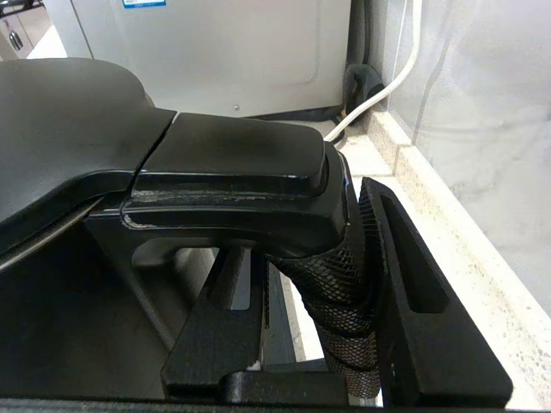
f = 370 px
[request] the surface at x=16, y=184 or the surface at x=305, y=52 nearer to camera
Tell me briefly.
[reply] The surface at x=16, y=184 is in front.
[request] Find the depth of the surface at x=279, y=163. Tell me briefly.
[reply] Its depth is about 77 mm.
[request] Report the depth value at the surface at x=190, y=380. Tell me briefly.
[reply] Close to 67 mm.
[request] In three-dimensional space, how far apart are the surface at x=279, y=163 and the surface at x=401, y=228? Tell me briefly.
[reply] They're about 44 mm apart.
